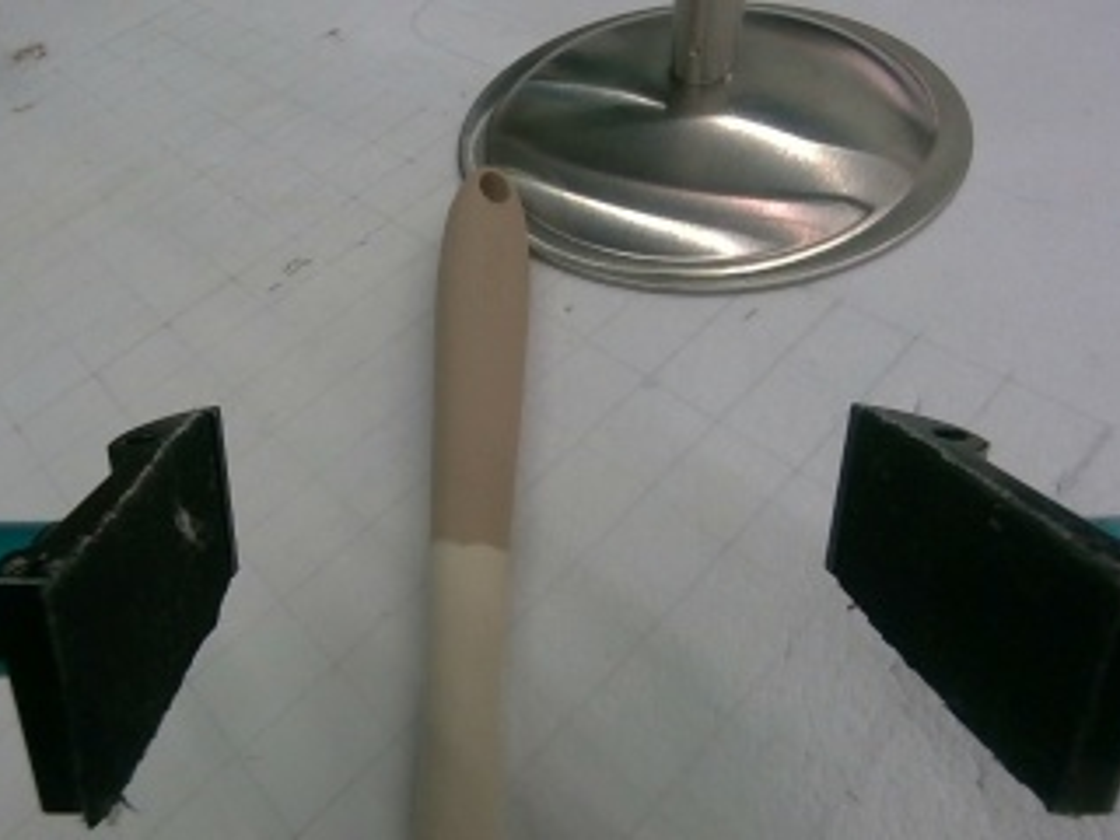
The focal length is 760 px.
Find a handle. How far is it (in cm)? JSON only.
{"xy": [481, 404], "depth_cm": 17.0}
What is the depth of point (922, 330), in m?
0.175
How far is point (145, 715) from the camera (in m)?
0.075
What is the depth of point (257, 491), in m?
0.179
